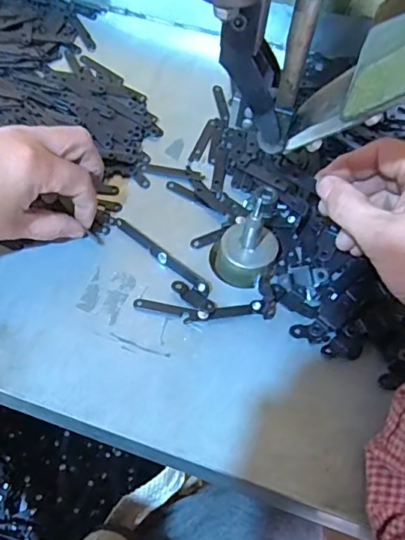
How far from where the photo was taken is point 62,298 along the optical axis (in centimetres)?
34.9

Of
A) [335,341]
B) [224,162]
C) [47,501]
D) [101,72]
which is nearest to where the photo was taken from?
[335,341]

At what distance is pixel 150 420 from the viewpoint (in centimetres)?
30.6

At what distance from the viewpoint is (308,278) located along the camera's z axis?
368mm

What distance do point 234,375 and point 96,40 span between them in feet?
1.186

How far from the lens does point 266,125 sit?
0.276 m

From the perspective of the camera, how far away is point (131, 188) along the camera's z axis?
0.410 meters

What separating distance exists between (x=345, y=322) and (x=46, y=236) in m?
0.209

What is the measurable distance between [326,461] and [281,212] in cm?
18.2

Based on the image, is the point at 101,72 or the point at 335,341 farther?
the point at 101,72

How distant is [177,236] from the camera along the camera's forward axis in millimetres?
384

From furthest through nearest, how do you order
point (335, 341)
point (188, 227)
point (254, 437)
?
1. point (188, 227)
2. point (335, 341)
3. point (254, 437)

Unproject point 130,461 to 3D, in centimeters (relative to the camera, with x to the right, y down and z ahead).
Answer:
(-8.8, 23.6, 60.9)

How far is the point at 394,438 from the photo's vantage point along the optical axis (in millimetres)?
282

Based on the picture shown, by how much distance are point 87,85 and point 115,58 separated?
0.176 ft

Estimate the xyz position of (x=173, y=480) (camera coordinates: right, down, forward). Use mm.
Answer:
(-28, 202, 477)

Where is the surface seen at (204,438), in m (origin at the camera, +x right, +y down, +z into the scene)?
(0.001, 0.101, 0.302)

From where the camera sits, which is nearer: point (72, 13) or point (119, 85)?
point (119, 85)

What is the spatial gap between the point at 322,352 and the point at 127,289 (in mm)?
138

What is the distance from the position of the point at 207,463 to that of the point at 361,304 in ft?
0.489

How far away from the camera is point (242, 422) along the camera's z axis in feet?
1.018

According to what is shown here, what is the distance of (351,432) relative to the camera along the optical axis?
313 millimetres
